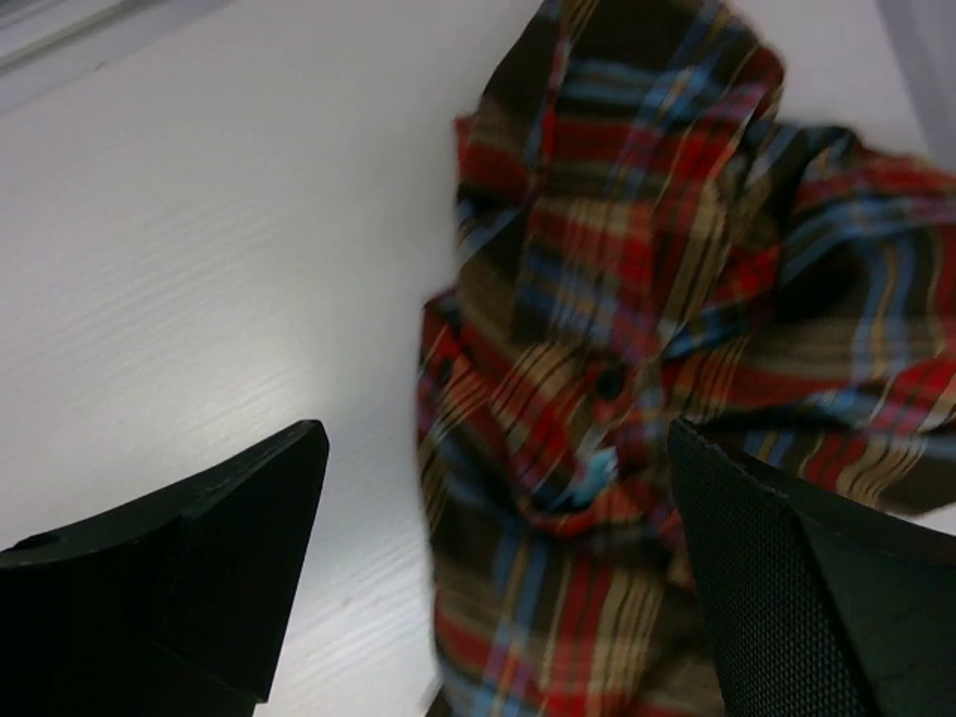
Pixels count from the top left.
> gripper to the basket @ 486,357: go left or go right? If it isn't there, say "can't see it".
can't see it
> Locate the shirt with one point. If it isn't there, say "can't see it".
657,372
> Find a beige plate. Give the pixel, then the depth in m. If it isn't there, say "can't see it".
can't see it
